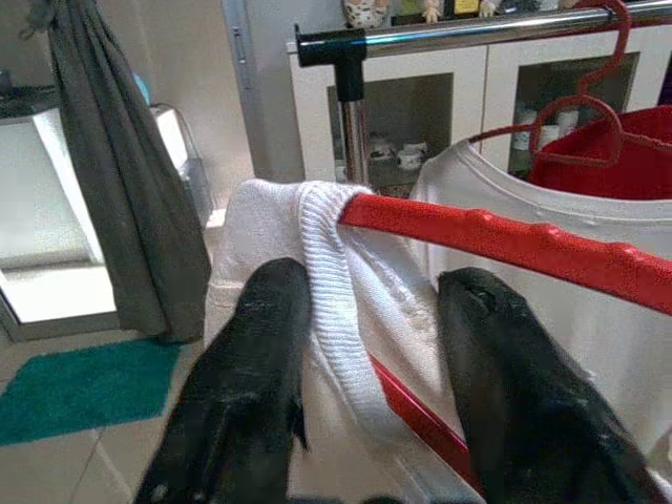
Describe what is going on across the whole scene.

Two black gripper fingers are positioned around a white garment on a red hanger, next to a metal clothes rail with another pale garment on it. Behind the rail is a white cabinet with glass panels, and to the left a dark curtain hangs near a bright glass door. A mat lies on the light tiled floor.

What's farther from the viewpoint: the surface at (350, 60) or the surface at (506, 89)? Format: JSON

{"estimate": "surface at (506, 89)"}

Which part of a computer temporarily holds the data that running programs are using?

RAM, its main memory.

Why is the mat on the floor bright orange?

It isn't orange; it's teal green.

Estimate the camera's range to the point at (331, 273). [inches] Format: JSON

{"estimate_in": 3.8}

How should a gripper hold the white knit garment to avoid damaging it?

Gently, without stretching the knit.

